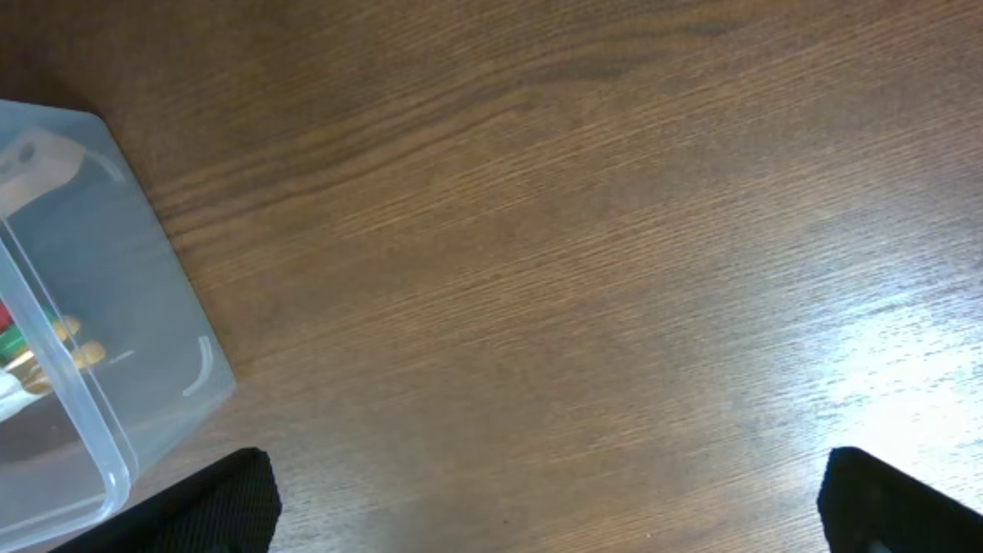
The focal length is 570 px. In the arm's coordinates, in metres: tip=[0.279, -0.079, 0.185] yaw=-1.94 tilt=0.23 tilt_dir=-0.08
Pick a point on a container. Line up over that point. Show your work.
Container: at (110, 374)
Where the gripper would land: (568, 258)
Gap right in the picture ≈ -0.189 m
Gap up in the picture ≈ -0.039 m
Picture right, in the arm's axes = (cos(yaw), sin(yaw)) = (cos(-1.94), sin(-1.94)) = (-0.361, -0.933)
Picture up, in the arm's axes = (-sin(yaw), cos(yaw)) = (0.933, -0.361)
Move = gap right × picture right + gap up × picture up = -0.189 × (-0.361, -0.933) + (-0.039) × (0.933, -0.361) = (0.032, 0.190) m
Target = tip + move = (0.279, -0.079) + (0.032, 0.190) = (0.311, 0.111) m
Distance to move = √(0.032² + 0.190²) = 0.193 m
Lined up before moving (within 0.02 m)? 0.193 ≥ 0.02, so no
